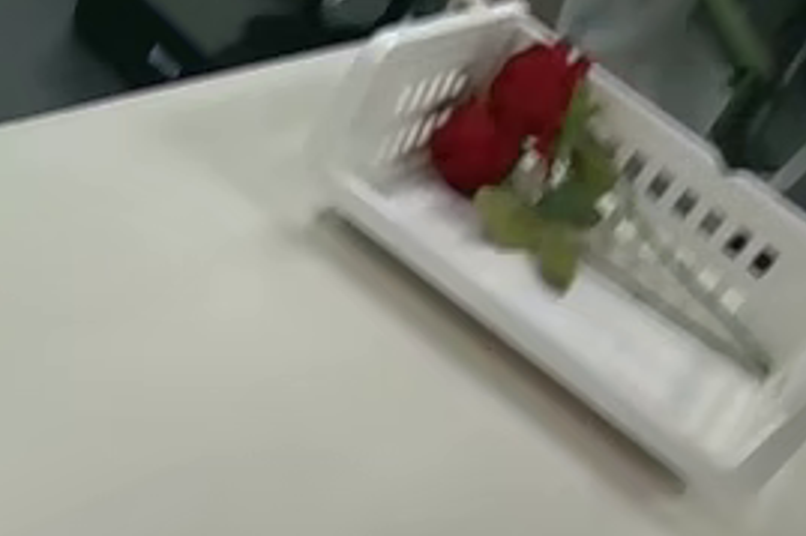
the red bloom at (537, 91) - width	2.2 inches.
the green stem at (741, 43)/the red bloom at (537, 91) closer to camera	The green stem.
